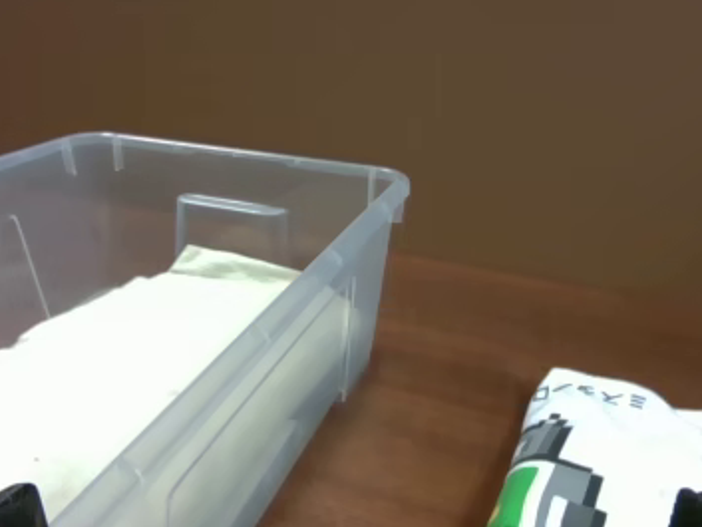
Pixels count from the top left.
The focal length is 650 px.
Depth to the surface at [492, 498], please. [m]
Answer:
0.350
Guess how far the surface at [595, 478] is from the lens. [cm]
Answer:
31.1
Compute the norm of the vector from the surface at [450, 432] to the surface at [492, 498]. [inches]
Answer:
2.3
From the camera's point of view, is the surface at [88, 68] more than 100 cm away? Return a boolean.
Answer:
False
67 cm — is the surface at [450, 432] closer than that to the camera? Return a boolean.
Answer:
True
